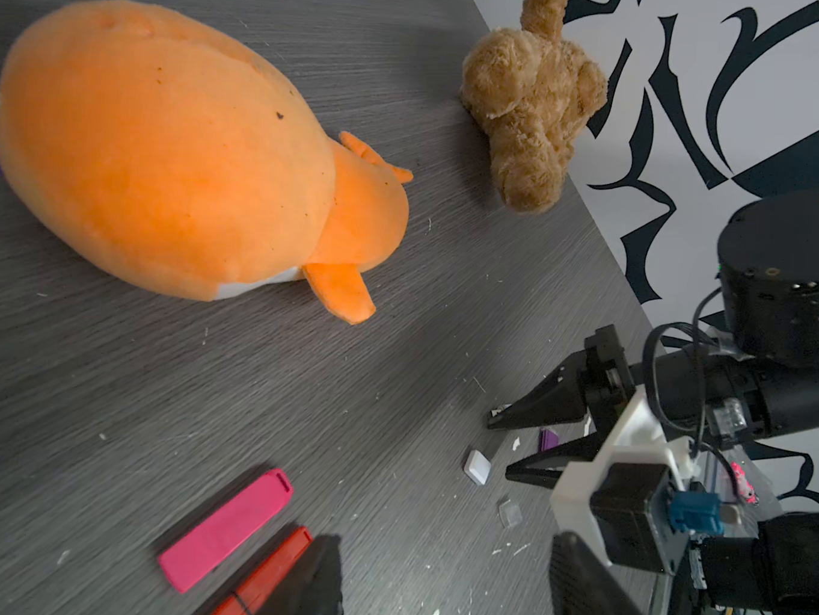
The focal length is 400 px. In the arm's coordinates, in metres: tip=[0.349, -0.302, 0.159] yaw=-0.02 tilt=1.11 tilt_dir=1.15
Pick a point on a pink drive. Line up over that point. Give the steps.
Pink drive: at (217, 536)
Spot straight below the gripper: (255, 563)
Offset right in the image ≈ -0.021 m
Offset up in the image ≈ 0.010 m
Image right, in the arm's axes = (cos(yaw), sin(yaw)) = (cos(-0.02), sin(-0.02)) = (1.000, -0.020)
Image up, in the arm's axes = (-sin(yaw), cos(yaw)) = (0.020, 1.000)
Move = offset right × image right + offset up × image up = -0.021 × (1.000, -0.020) + 0.010 × (0.020, 1.000) = (-0.021, 0.010) m
New position = tip + move = (0.349, -0.302) + (-0.021, 0.010) = (0.328, -0.292) m
Distance to move = √((-0.021)² + 0.010²) = 0.023 m
Lined up already (within 0.02 m)? 0.023 ≥ 0.02, so no
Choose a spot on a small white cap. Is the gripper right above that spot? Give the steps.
Small white cap: at (478, 466)
Spot straight below the gripper: (255, 563)
Offset right in the image ≈ 0.141 m
Offset up in the image ≈ 0.058 m
Image right, in the arm's axes = (cos(yaw), sin(yaw)) = (cos(-0.02), sin(-0.02)) = (1.000, -0.020)
Image up, in the arm's axes = (-sin(yaw), cos(yaw)) = (0.020, 1.000)
Move = offset right × image right + offset up × image up = 0.141 × (1.000, -0.020) + 0.058 × (0.020, 1.000) = (0.142, 0.055) m
New position = tip + move = (0.349, -0.302) + (0.142, 0.055) = (0.491, -0.247) m
Distance to move = √(0.142² + 0.055²) = 0.152 m
Lined up (within 0.02 m)? 0.152 ≥ 0.02, so no
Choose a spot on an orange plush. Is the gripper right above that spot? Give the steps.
Orange plush: at (169, 155)
Spot straight below the gripper: (255, 563)
Offset right in the image ≈ -0.081 m
Offset up in the image ≈ 0.113 m
Image right, in the arm's axes = (cos(yaw), sin(yaw)) = (cos(-0.02), sin(-0.02)) = (1.000, -0.020)
Image up, in the arm's axes = (-sin(yaw), cos(yaw)) = (0.020, 1.000)
Move = offset right × image right + offset up × image up = -0.081 × (1.000, -0.020) + 0.113 × (0.020, 1.000) = (-0.079, 0.115) m
New position = tip + move = (0.349, -0.302) + (-0.079, 0.115) = (0.270, -0.187) m
Distance to move = √((-0.079)² + 0.115²) = 0.140 m
Lined up (within 0.02 m)? 0.140 ≥ 0.02, so no
